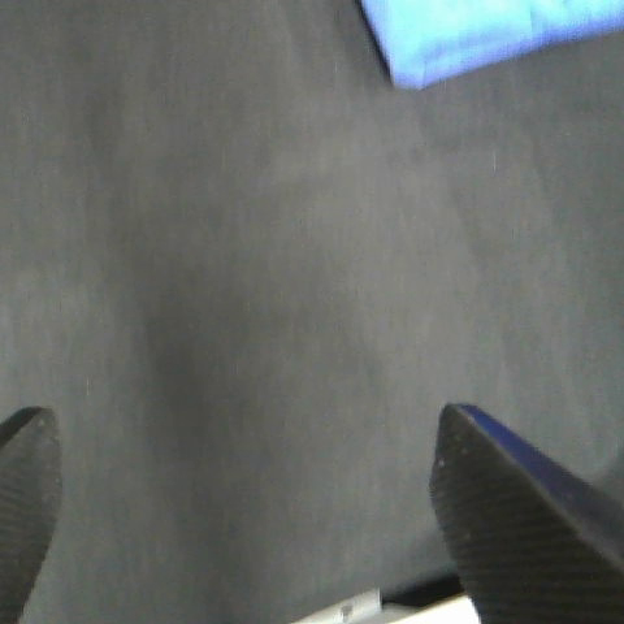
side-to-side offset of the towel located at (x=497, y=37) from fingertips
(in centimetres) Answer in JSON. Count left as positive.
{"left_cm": -17.7}
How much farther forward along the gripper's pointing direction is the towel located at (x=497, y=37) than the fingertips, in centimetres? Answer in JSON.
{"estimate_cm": 37.1}
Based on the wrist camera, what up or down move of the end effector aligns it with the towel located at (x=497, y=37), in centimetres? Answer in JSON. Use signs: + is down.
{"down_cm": -7.3}
